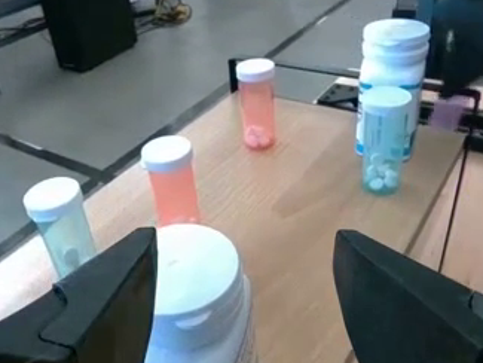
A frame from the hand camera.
<question>What's the approach distance from the fingertips to the large white bottle near x=195, y=322?</question>
<answer>Around 0.5 inches forward.</answer>
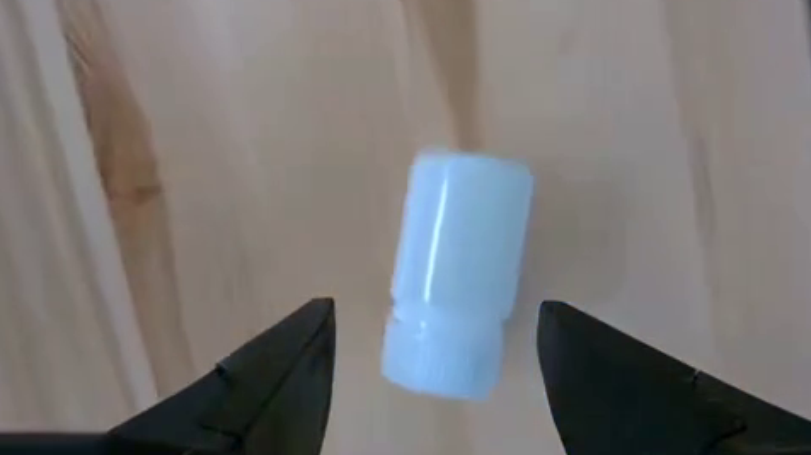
<question>What's the approach distance from the fingertips to the white bottle near x=455, y=275?</question>
<answer>Around 0.7 inches forward.</answer>
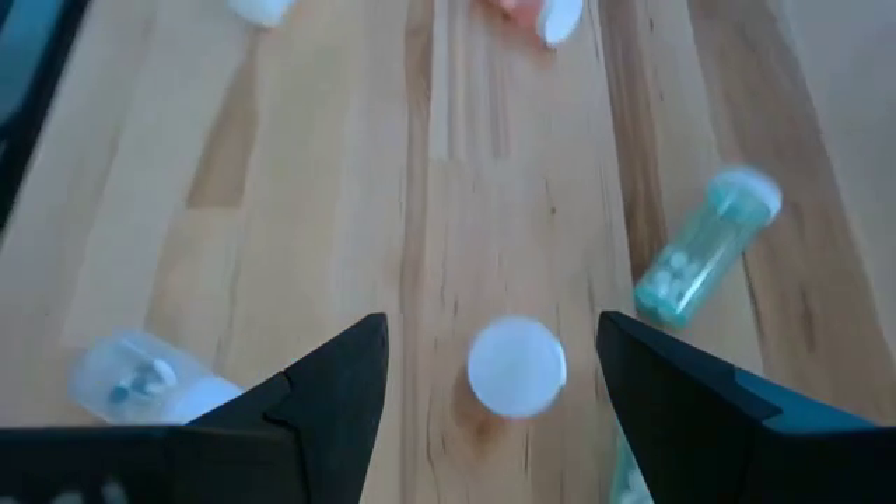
<question>What's the approach distance from the fingertips to the white-capped bottle?</question>
<answer>Around 0.4 inches forward.</answer>
